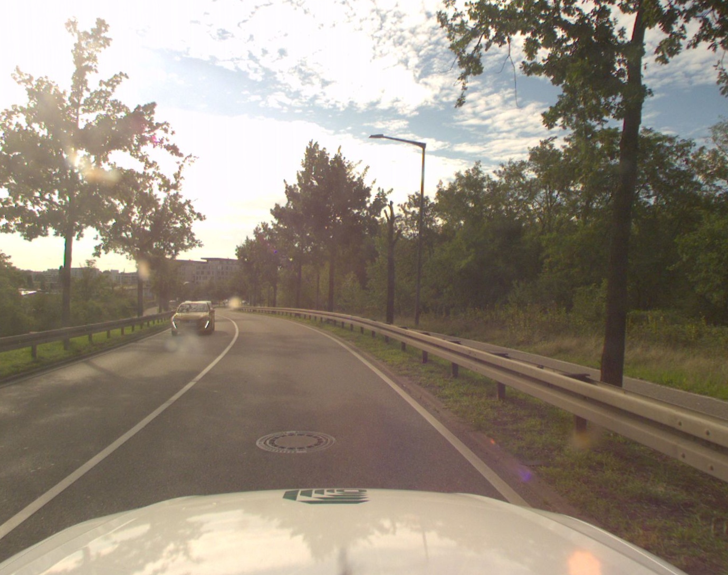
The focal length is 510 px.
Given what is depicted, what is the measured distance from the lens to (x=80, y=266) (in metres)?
42.1

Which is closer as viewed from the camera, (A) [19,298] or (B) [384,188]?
(A) [19,298]

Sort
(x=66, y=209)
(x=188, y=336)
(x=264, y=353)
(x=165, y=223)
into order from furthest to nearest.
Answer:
(x=165, y=223) → (x=188, y=336) → (x=66, y=209) → (x=264, y=353)

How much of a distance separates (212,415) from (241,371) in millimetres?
4152

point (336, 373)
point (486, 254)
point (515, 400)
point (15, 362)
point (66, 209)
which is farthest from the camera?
point (486, 254)

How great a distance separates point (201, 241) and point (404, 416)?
25.3 metres

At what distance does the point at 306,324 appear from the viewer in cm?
2792

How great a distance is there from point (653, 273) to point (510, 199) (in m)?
10.7

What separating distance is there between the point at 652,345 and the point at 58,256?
55.1 feet

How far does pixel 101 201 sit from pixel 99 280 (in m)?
29.6

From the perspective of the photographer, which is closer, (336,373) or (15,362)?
(336,373)

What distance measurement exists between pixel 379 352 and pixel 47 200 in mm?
10968

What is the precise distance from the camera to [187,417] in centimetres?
645

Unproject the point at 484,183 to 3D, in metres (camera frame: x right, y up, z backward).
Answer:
(9.17, 8.05, -41.53)

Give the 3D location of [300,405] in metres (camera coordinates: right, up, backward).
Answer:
(-0.95, -1.66, -7.21)

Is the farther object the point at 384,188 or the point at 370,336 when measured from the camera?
the point at 384,188

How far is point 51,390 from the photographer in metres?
8.54

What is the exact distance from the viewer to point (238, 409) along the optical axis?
23.0ft

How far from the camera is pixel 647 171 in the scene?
1223 inches

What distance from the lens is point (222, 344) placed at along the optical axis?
1713 cm

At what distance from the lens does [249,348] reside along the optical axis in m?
15.4

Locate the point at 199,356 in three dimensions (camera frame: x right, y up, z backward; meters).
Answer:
(-4.51, -1.85, -13.45)

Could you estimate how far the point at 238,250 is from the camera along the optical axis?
206 ft
